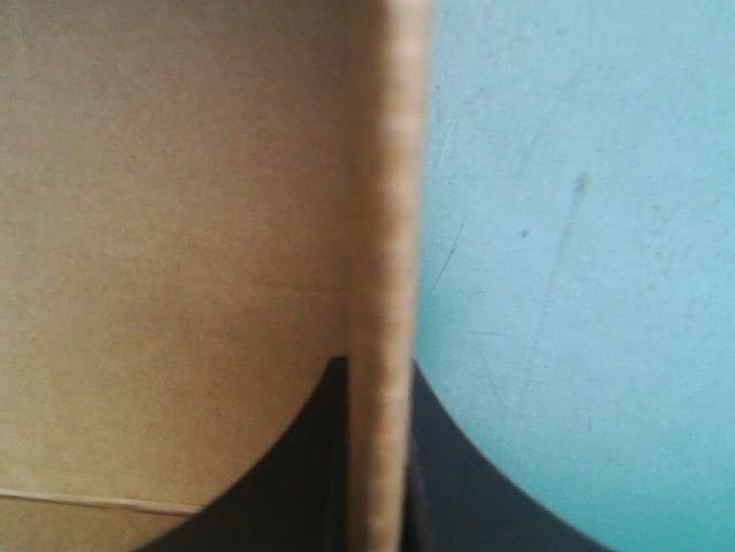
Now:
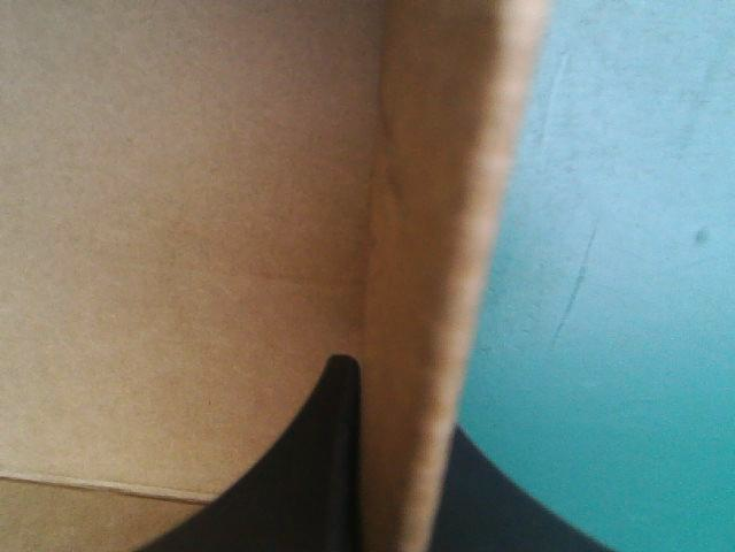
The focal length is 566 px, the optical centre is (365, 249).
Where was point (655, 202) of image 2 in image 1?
[499, 210]
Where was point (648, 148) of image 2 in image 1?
[496, 178]
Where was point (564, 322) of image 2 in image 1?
[442, 277]
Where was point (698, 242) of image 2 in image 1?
[523, 236]
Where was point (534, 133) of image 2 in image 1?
[433, 161]
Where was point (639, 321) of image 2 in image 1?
[487, 282]
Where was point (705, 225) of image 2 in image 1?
[527, 227]
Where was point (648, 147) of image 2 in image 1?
[496, 177]
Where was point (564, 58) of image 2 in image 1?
[452, 122]
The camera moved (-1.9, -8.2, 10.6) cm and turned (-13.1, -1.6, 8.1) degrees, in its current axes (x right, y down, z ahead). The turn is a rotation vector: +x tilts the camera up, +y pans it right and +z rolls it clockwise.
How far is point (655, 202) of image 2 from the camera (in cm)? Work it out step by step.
In image 1: (499, 210)
Lens distortion: small
Corrected for the turn = (499, 210) rotated by (13.1, 1.6, -8.1) degrees = (506, 54)
Shift in x = 506 - 655 = -149 px
Pixels from centre = 506 - 365 = 141 px
Depth = (focal length * move right - pixels from centre * move ahead) / shift = (566 * (-1.9) - 141 * 10.6) / (-149) = (-1075.4 - 1494.6) / (-149) = -2570 / (-149) = 17.2 cm
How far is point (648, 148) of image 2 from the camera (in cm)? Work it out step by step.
In image 1: (496, 178)
Lens distortion: small
Corrected for the turn = (496, 178) rotated by (13.1, 1.6, -8.1) degrees = (500, 19)
Shift in x = 500 - 648 = -148 px
Pixels from centre = 500 - 365 = 135 px
Depth = (focal length * move right - pixels from centre * move ahead) / shift = (566 * (-1.9) - 135 * 10.6) / (-148) = (-1075.4 - 1431) / (-148) = -2506.4 / (-148) = 16.9 cm
